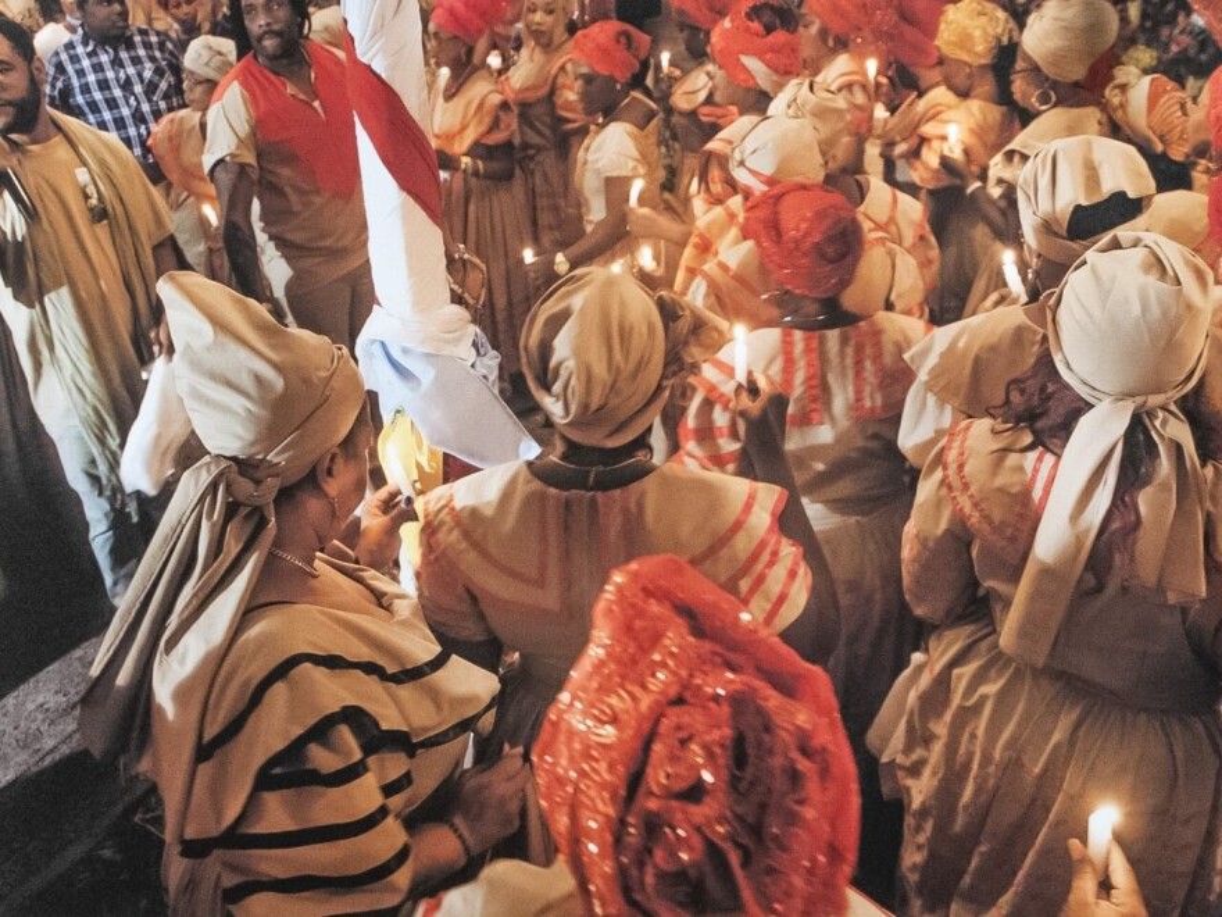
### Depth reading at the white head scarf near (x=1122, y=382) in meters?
2.57

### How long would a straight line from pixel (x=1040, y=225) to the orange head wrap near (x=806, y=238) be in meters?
0.41

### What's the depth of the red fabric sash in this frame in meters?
2.92

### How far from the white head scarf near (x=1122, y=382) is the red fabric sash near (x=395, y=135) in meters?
1.27

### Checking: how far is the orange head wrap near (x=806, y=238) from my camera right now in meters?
2.97

